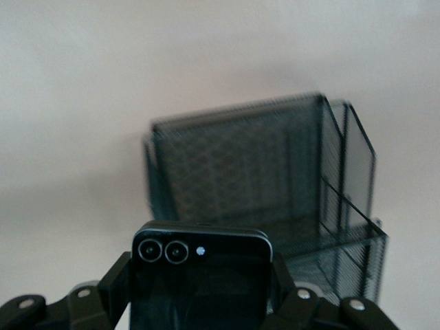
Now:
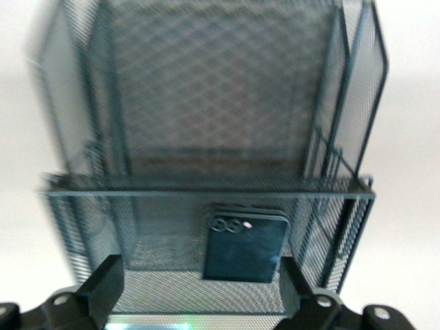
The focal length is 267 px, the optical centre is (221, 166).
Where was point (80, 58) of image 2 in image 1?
[154, 179]
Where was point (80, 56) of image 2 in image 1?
[154, 178]
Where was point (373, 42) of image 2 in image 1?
[359, 133]
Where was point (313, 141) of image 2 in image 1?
[322, 188]
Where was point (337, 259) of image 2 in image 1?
[369, 279]
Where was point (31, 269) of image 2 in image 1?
out of view
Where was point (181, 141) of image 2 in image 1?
[222, 211]
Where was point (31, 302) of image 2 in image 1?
out of view
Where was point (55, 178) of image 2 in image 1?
hidden
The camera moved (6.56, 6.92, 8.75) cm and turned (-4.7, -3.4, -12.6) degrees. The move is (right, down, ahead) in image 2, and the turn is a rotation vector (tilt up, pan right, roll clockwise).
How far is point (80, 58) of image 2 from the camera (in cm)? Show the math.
In image 1: (154, 179)
Lens distortion: small
Without the rotation = (154, 179) rotated by (4.7, 3.4, 12.6) degrees = (172, 144)
Parallax in x = 172 - 80 = 92 px
Pixels from centre = 172 - 221 = -49 px
Depth = (focal length * move right - pixels from centre * move ahead) / parallax = (267 * 6.56 - (-49) * 8.75) / 92 = (1751.52 - (-428.75)) / 92 = 2180.27 / 92 = 23.7 cm
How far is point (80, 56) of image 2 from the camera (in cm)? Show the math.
In image 1: (154, 178)
Lens distortion: small
Without the rotation = (154, 178) rotated by (4.7, 3.4, 12.6) degrees = (172, 143)
Parallax in x = 172 - 80 = 92 px
Pixels from centre = 172 - 221 = -49 px
Depth = (focal length * move right - pixels from centre * move ahead) / parallax = (267 * 6.56 - (-49) * 8.75) / 92 = (1751.52 - (-428.75)) / 92 = 2180.27 / 92 = 23.7 cm
